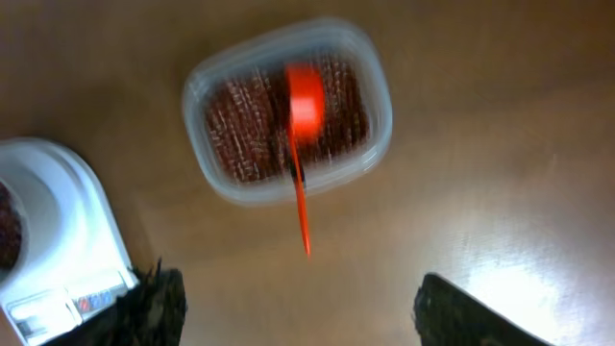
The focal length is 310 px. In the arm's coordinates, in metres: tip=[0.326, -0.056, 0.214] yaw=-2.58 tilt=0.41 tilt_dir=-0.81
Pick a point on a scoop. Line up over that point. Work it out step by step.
Scoop: pixel (306, 120)
Going straight down, the gripper lands at: (325, 200)
Gap right in the picture ≈ -0.016 m
Gap up in the picture ≈ 0.075 m
Picture right, in the arm's axes = (cos(yaw), sin(yaw)) = (cos(-2.58), sin(-2.58)) = (-0.846, -0.533)
Picture up, in the arm's axes = (-sin(yaw), cos(yaw)) = (0.533, -0.846)
Move = gap right × picture right + gap up × picture up = -0.016 × (-0.846, -0.533) + 0.075 × (0.533, -0.846) = (0.054, -0.055) m
Goal = tip + move = (0.326, -0.056) + (0.054, -0.055) = (0.380, -0.111) m
Length of the move = √(0.054² + (-0.055)²) = 0.077 m
Lined up already (within 0.02 m)? 0.077 ≥ 0.02, so no
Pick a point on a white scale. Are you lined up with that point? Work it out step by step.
White scale: pixel (67, 279)
Going straight down, the gripper lands at: (325, 200)
Gap right in the picture ≈ -0.275 m
Gap up in the picture ≈ -0.086 m
Picture right, in the arm's axes = (cos(yaw), sin(yaw)) = (cos(-2.58), sin(-2.58)) = (-0.846, -0.533)
Picture up, in the arm's axes = (-sin(yaw), cos(yaw)) = (0.533, -0.846)
Move = gap right × picture right + gap up × picture up = -0.275 × (-0.846, -0.533) + (-0.086) × (0.533, -0.846) = (0.187, 0.219) m
Goal = tip + move = (0.326, -0.056) + (0.187, 0.219) = (0.513, 0.163) m
Length of the move = √(0.187² + 0.219²) = 0.288 m
Lined up (within 0.02 m)? 0.288 ≥ 0.02, so no
